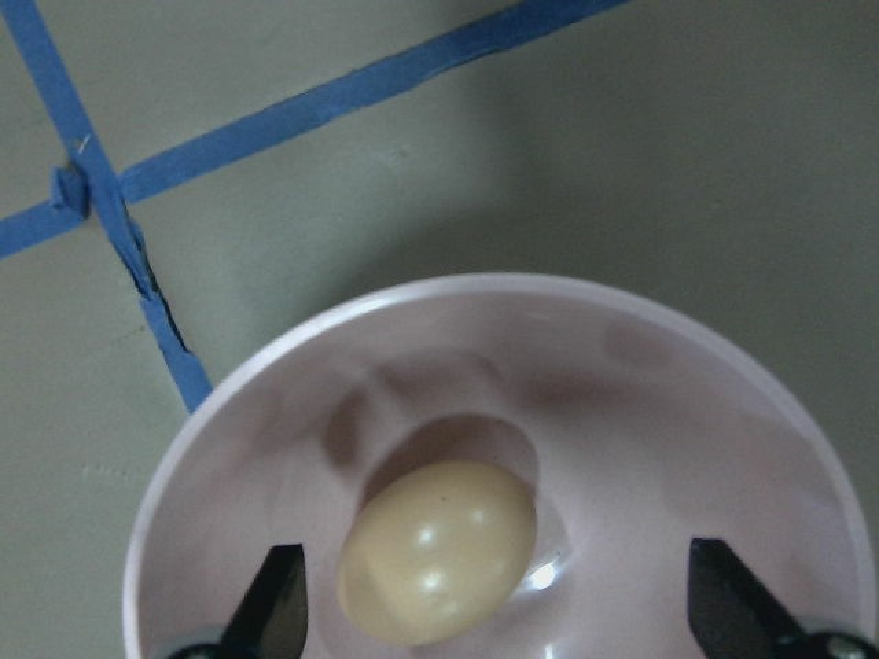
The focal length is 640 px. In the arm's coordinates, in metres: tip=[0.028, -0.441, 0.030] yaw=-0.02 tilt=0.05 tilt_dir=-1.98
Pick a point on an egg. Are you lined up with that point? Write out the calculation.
Egg: at (437, 549)
Where the gripper would land: (492, 560)
Offset right in the picture ~ -0.013 m
Offset up in the picture ~ 0.003 m
Picture right, in the arm's axes = (cos(yaw), sin(yaw)) = (cos(-0.02), sin(-0.02)) = (1.000, -0.020)
Picture up, in the arm's axes = (-sin(yaw), cos(yaw)) = (0.020, 1.000)
Move = offset right * picture right + offset up * picture up = -0.013 * (1.000, -0.020) + 0.003 * (0.020, 1.000) = (-0.013, 0.003) m
Target = tip + move = (0.028, -0.441) + (-0.013, 0.003) = (0.015, -0.438) m
Length of the move = sqrt((-0.013)**2 + 0.003**2) = 0.013 m
Lined up (within 0.02 m)? 0.013 < 0.02, so yes
